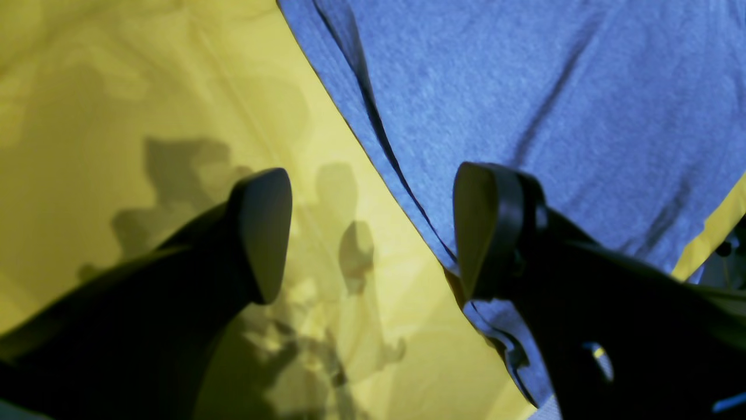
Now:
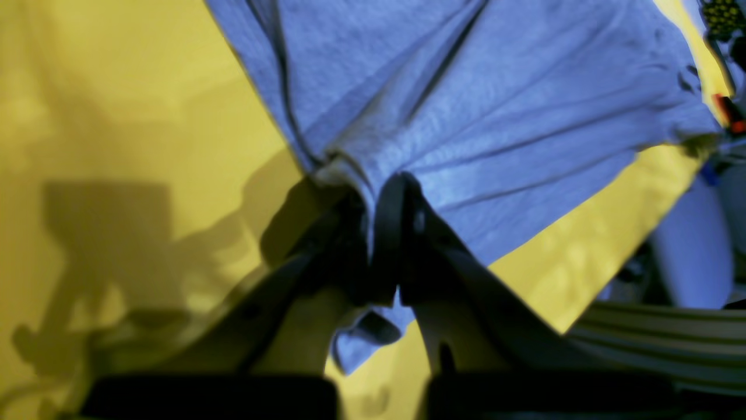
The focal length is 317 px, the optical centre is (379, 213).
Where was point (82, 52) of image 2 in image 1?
[271, 149]
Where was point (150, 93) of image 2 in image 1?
[312, 170]
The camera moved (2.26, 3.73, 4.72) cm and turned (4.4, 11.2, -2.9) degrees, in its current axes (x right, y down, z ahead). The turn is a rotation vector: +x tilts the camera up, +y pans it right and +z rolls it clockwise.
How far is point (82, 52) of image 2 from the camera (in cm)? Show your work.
In image 1: (271, 149)
Lens distortion: small
With the camera's turn undone = (271, 149) rotated by (-4.4, -11.2, 2.9) degrees = (201, 162)
Shift in x = 201 - 82 = 119 px
Pixels from centre = 201 - 379 = -178 px
Depth = (focal length * move right - pixels from centre * move ahead) / shift = (317 * 2.26 - (-178) * 4.72) / 119 = (716.42 - (-840.16)) / 119 = 1556.58 / 119 = 13.1 cm
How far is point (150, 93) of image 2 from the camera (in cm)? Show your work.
In image 1: (312, 170)
Lens distortion: small
With the camera's turn undone = (312, 170) rotated by (-4.4, -11.2, 2.9) degrees = (246, 188)
Shift in x = 246 - 150 = 96 px
Pixels from centre = 246 - 379 = -133 px
Depth = (focal length * move right - pixels from centre * move ahead) / shift = (317 * 2.26 - (-133) * 4.72) / 96 = (716.42 - (-627.76)) / 96 = 1344.18 / 96 = 14.0 cm
